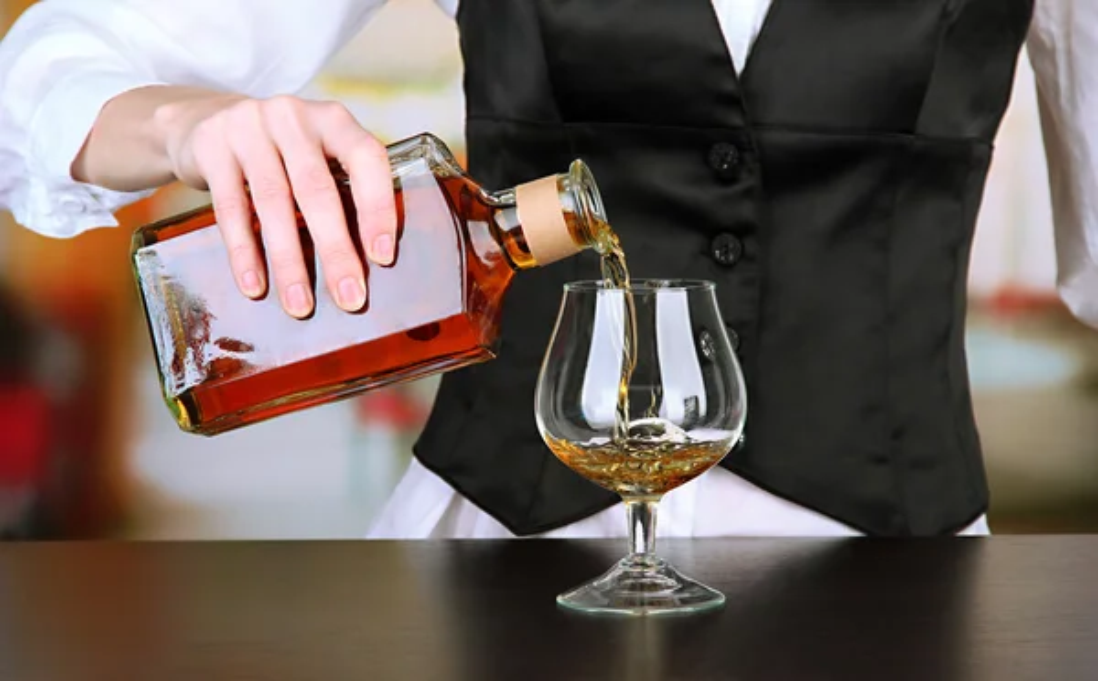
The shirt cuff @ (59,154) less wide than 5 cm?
nope
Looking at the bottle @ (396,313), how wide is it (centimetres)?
Around 9.9 cm, I'd say.
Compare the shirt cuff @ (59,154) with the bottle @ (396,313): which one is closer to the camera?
It's the bottle.
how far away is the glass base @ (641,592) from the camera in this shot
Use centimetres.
I'd say 110.5 cm.
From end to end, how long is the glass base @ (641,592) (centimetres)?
I'd guess 7.1 cm.
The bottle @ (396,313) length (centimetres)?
Around 20.8 cm, longest side.
